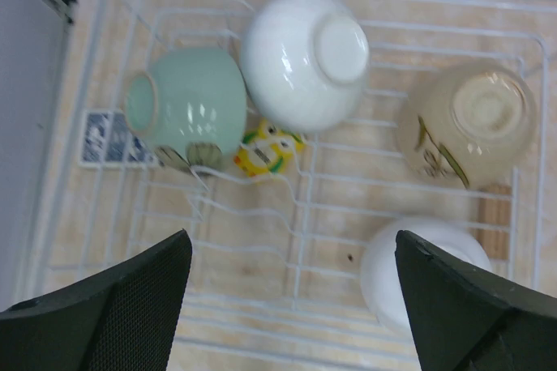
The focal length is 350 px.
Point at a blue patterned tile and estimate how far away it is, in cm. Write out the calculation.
Position in the image: (114, 138)
Edges: (117, 111), (117, 164)
Apparent size = 164 - 111 = 53 px
Actual size ~ 5.8 cm
Depth = focal length * actual size / apparent size = 350 * 5.8 / 53 = 38.3 cm
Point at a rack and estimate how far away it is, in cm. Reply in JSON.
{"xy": [302, 203], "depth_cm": 36.0}
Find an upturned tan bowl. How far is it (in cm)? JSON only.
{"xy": [466, 121], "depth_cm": 27.3}
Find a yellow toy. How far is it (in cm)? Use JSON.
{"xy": [268, 149], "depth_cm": 35.7}
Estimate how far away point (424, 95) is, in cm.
29.7
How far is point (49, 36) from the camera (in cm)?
45.0
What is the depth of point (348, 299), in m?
0.346
